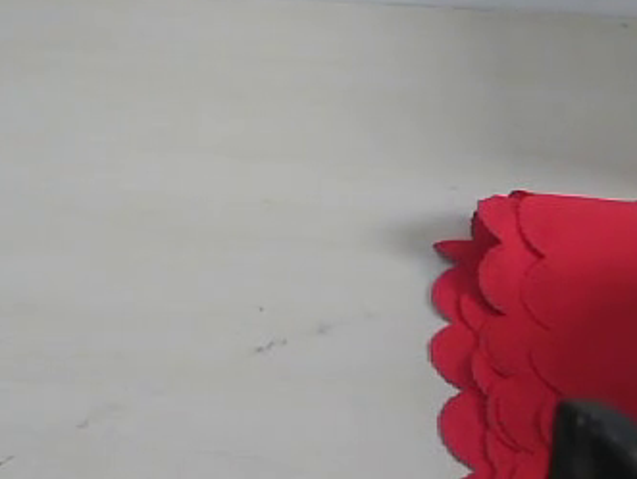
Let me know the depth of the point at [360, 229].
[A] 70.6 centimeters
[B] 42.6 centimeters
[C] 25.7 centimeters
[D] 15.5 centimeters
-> B
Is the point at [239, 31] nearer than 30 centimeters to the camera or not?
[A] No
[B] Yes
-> A
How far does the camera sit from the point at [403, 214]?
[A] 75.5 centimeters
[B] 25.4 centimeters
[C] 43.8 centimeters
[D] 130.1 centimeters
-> C
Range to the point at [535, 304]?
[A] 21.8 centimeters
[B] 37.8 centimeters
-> B
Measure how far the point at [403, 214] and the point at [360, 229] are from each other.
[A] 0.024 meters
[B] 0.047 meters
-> A
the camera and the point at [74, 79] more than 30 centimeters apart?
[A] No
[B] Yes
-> B
